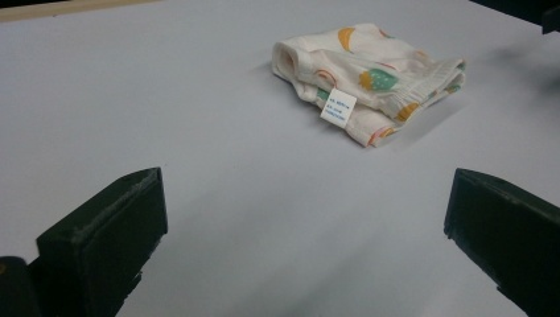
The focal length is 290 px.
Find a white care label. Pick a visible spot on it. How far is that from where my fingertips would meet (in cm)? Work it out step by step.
Where the fingertips would meet: at (304, 177), depth ≈ 11.4 cm
White care label: at (341, 102), depth ≈ 21.9 cm
Forward = object depth - fingertip depth = 21.9 - 11.4 = 10.5 cm
Right of the fingertips ≈ 3.7 cm
Down from the fingertips ≈ -5.0 cm
Total distance = √(forward² + right² + down²) = √(10.5² + 3.7² + (-5.0)²) = 12.2 cm
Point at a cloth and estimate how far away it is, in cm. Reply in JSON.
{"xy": [353, 60], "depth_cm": 23.3}
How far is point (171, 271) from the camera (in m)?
0.140
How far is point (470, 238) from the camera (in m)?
0.078
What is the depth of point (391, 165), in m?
0.204
